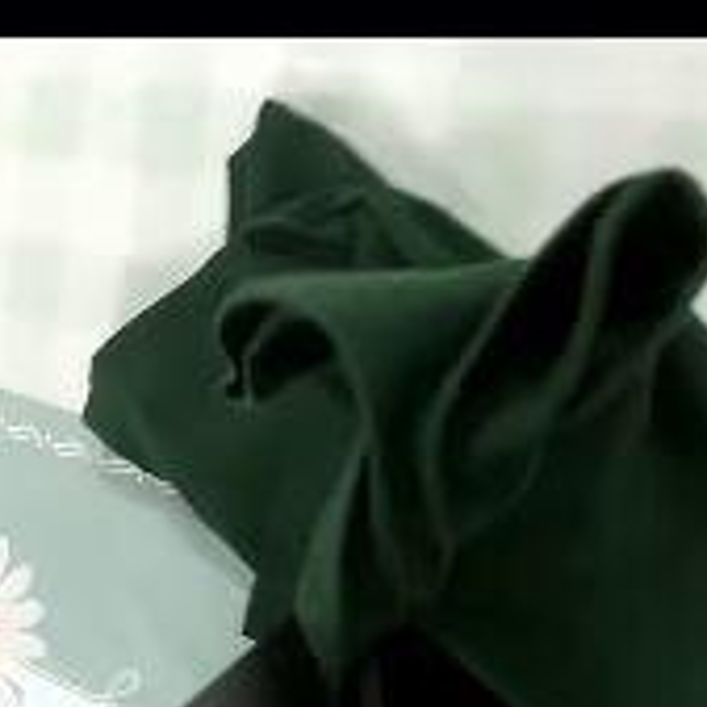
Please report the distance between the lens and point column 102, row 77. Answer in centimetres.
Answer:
46.6 centimetres.
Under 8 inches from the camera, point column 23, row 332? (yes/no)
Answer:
no
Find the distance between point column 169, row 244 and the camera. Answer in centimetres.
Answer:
44.0 centimetres or so.
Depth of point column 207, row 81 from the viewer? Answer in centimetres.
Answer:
Depth: 43.1 centimetres.
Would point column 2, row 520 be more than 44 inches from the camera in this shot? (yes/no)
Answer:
no
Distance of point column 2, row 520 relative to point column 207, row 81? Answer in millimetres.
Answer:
Best guess: 246 millimetres.
